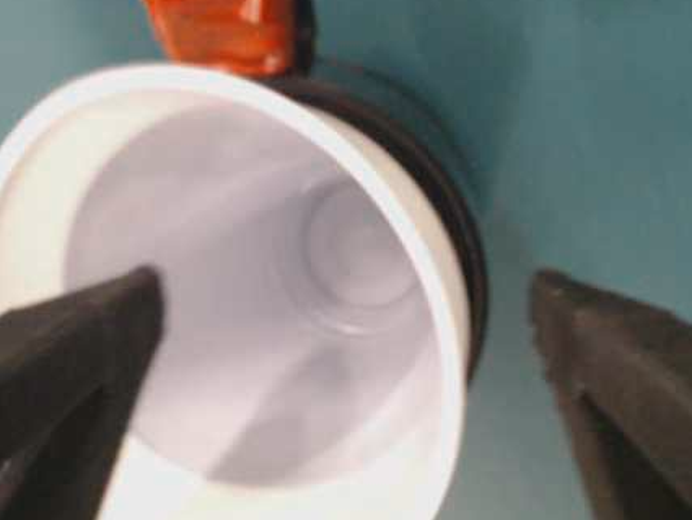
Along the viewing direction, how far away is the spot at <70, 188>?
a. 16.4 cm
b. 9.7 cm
a
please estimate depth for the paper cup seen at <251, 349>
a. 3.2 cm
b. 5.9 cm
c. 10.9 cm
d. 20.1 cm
d
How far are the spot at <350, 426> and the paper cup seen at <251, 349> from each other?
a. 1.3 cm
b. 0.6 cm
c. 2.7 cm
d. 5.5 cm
c
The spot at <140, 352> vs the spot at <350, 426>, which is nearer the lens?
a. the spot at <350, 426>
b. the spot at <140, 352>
b
